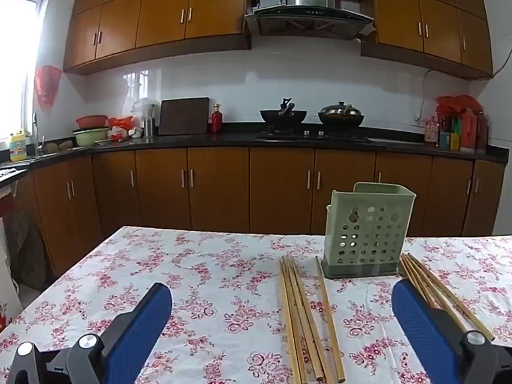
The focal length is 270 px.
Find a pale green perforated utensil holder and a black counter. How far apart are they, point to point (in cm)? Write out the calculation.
Pale green perforated utensil holder: pixel (369, 229), depth ~ 38.1 cm
Black counter: pixel (283, 139), depth ~ 150.0 cm
Gap in the image plane ~ 44.4 cm
Depth gap = 150.0 - 38.1 = 111.9 cm
Distance = sqrt(gap in the image plane**2 + depth gap**2) = sqrt(44.4**2 + 111.9**2) = 120.4 cm
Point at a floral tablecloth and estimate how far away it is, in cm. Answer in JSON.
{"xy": [214, 358], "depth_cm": 24.0}
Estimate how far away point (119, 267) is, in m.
0.38
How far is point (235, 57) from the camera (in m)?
1.82
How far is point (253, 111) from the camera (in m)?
1.94
